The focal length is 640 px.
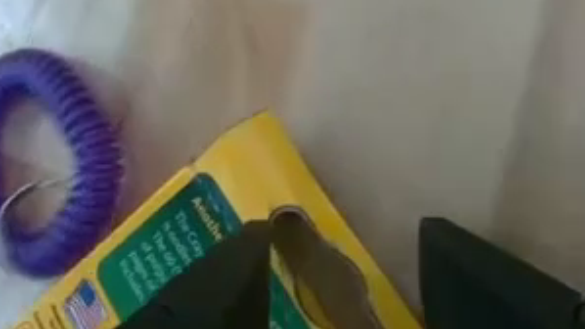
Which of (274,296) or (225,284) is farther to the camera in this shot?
(274,296)

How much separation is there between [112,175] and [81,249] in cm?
1.7

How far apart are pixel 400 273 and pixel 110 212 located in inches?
2.44

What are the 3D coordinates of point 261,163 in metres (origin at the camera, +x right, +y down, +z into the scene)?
(-0.006, 0.000, 0.112)

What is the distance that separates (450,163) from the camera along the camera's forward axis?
0.359 ft

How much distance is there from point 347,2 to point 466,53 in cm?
2.5

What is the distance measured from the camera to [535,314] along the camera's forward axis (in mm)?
72

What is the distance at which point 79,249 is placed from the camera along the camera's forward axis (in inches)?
5.29

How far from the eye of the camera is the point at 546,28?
104 mm

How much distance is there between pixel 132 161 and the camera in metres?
0.138

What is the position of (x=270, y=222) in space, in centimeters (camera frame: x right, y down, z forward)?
(-0.4, 1.0, 11.0)

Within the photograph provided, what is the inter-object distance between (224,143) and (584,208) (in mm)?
61

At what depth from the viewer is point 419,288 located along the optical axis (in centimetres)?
10.9

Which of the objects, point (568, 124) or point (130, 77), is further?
point (130, 77)

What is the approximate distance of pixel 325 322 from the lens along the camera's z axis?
0.348 feet

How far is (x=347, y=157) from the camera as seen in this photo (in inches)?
4.63

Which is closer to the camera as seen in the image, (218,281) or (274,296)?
(218,281)

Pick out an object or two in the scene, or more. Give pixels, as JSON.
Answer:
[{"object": "purple ring", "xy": [36, 157]}]
